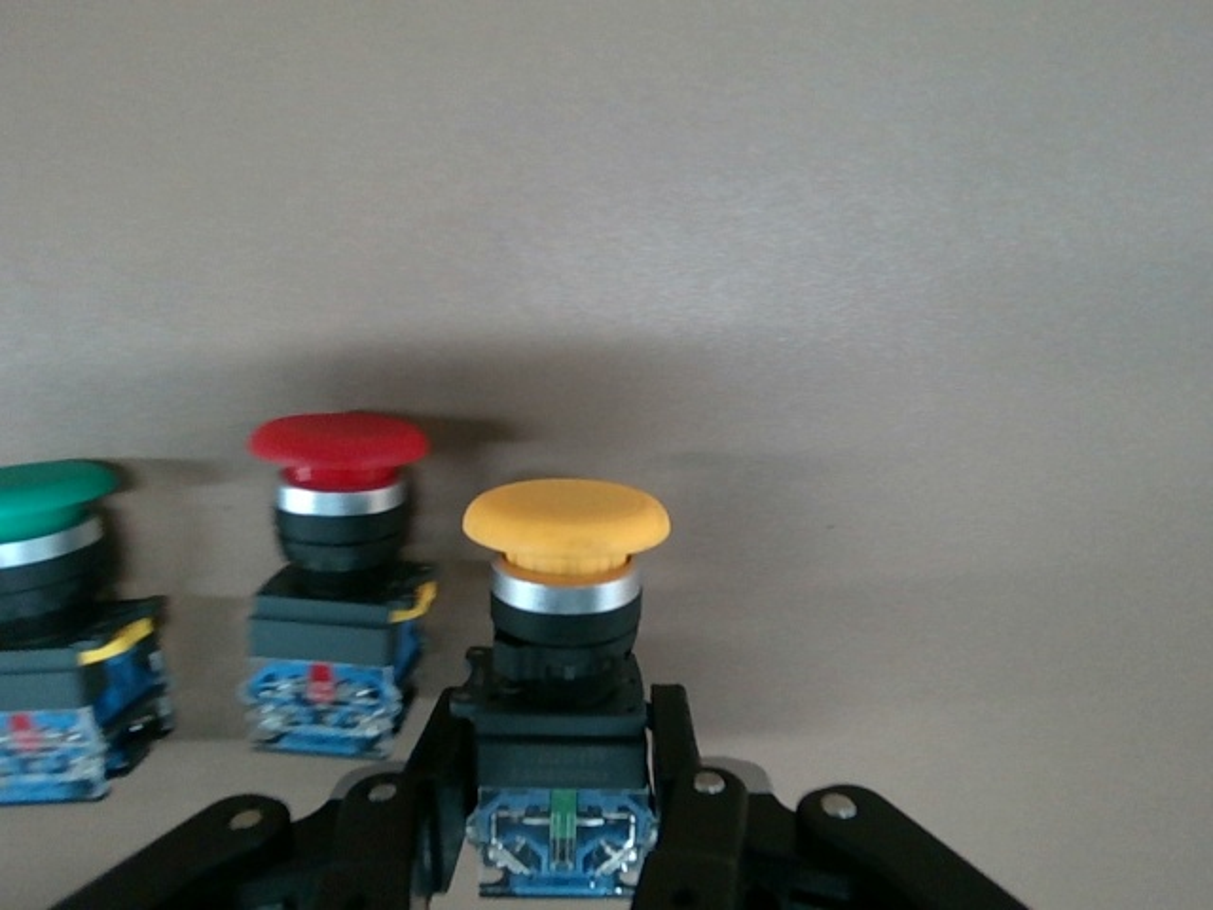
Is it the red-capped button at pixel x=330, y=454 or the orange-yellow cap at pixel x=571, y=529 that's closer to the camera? orange-yellow cap
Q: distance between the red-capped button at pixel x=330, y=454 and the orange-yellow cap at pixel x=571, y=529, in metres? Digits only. 0.06
